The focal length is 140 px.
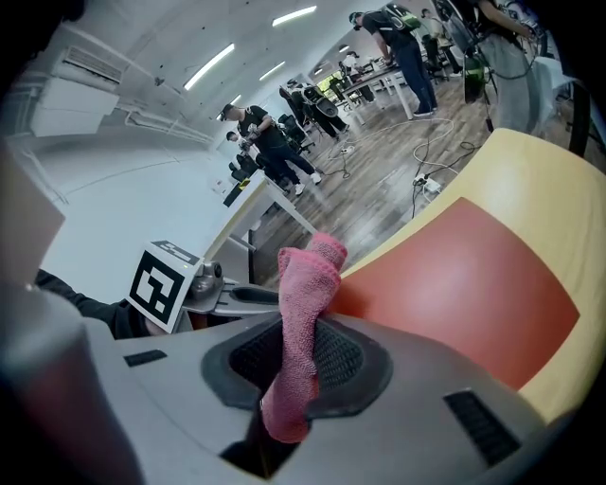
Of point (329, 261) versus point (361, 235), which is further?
point (361, 235)

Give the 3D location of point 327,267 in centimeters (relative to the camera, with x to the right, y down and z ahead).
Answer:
(1.8, 2.1, 9.4)

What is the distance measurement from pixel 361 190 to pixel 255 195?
3.354 feet

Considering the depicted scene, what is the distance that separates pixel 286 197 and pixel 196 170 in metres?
2.368

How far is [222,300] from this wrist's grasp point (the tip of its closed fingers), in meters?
0.078

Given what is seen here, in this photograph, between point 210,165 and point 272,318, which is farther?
point 210,165

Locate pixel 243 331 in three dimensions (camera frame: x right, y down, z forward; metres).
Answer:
(-0.033, 0.053, 0.069)

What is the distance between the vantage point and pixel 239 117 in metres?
1.399

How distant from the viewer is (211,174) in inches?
128.47

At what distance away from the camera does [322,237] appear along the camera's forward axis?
0.345 feet

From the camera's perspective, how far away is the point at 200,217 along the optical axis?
5.821ft

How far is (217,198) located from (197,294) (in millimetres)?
3106

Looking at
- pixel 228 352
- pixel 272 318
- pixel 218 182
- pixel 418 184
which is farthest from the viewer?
pixel 218 182

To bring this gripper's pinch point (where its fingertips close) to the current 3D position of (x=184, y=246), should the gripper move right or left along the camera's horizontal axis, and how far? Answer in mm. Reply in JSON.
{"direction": "left", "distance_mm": 1183}

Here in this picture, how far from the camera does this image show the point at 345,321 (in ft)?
0.264

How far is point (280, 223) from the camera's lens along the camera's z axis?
83.87 inches

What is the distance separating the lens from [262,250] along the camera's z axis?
6.741 ft

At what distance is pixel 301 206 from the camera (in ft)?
6.532

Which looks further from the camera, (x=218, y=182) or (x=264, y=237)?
(x=218, y=182)

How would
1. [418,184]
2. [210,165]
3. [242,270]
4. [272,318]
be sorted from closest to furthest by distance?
[272,318] → [418,184] → [242,270] → [210,165]

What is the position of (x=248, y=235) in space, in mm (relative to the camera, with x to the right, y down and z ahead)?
(-972, -34, 2546)

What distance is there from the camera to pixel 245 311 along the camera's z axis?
122 millimetres

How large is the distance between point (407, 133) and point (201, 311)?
2277mm

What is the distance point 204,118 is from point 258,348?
6.475 meters

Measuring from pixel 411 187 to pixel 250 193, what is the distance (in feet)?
4.108

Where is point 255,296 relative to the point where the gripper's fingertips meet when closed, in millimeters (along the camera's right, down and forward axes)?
(-54, 26, 69)

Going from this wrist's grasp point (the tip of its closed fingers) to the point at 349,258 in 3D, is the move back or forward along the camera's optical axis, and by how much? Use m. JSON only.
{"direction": "forward", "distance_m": 0.934}
